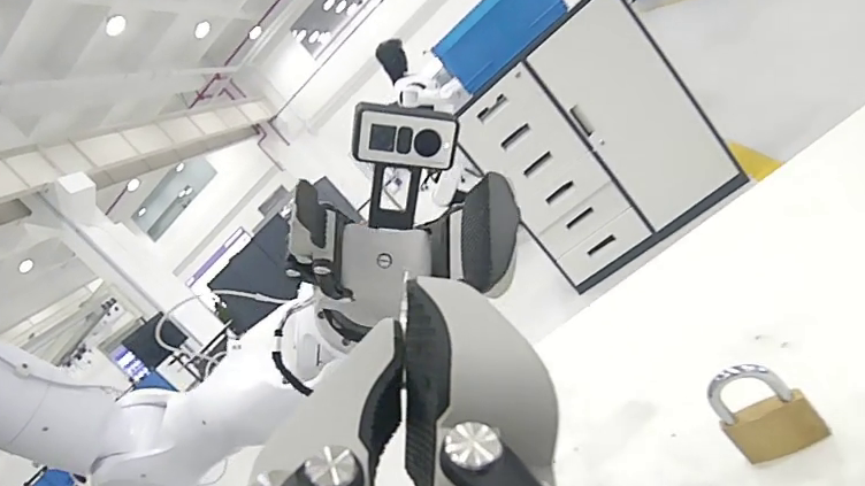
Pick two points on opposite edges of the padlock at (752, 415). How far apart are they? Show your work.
Actual size: about 4.3 cm
Endpoints: (723, 431), (800, 391)
Size in pixels = sqrt((800 - 723)^2 + (431 - 391)^2) = 87 px
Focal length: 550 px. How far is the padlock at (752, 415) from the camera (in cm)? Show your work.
Depth = focal length * actual size / size in pixels = 550 * 4.3 / 87 = 27.2 cm
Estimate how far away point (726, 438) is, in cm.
32.8
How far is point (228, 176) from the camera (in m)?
5.793
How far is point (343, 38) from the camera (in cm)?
558.9
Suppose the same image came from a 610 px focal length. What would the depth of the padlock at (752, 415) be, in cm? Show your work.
Depth = focal length * actual size / size in pixels = 610 * 4.3 / 87 = 30.1 cm
